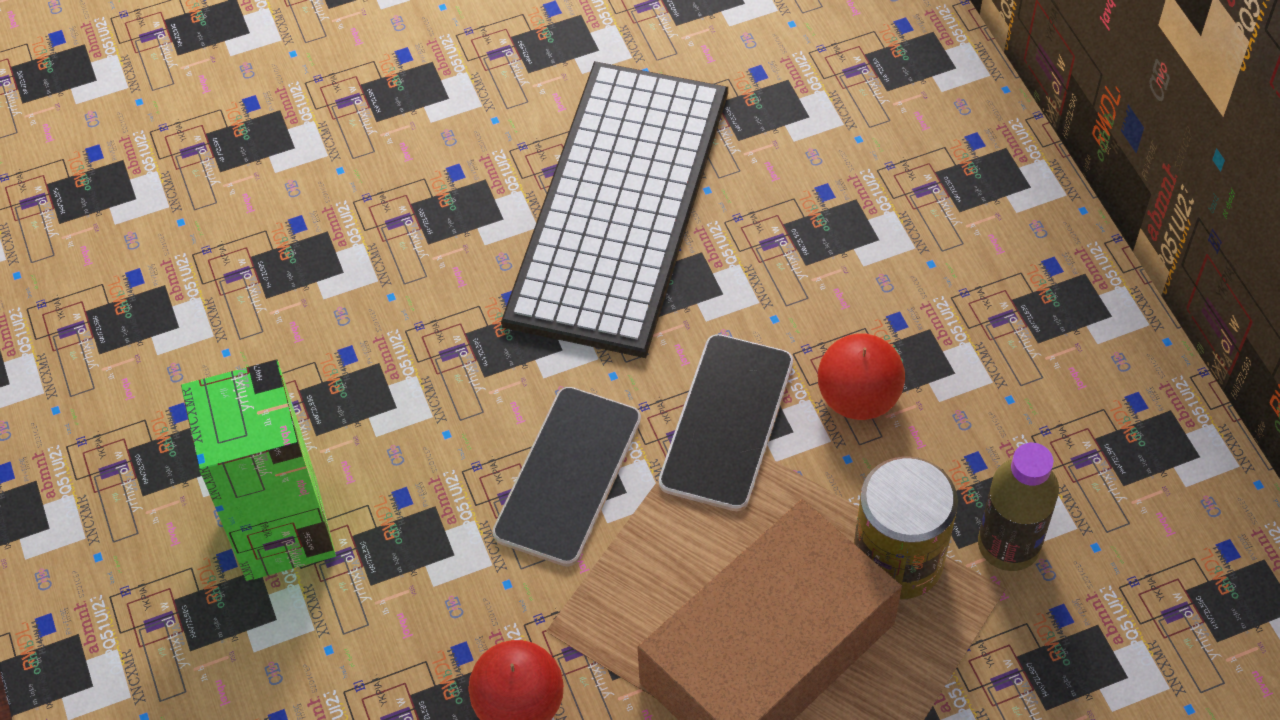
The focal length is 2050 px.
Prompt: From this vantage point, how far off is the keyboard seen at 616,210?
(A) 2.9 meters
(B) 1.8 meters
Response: B

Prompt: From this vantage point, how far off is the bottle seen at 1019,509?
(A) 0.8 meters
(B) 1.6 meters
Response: B

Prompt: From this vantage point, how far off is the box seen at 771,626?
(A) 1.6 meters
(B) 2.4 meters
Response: A

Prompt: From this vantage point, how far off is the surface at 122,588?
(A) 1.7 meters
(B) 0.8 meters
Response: A

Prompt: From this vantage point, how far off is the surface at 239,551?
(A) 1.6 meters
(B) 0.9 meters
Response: A

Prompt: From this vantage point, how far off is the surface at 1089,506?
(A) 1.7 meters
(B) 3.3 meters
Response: A

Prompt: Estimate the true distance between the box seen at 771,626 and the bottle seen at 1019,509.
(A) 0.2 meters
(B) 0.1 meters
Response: A

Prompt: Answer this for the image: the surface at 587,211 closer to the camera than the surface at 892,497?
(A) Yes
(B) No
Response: B

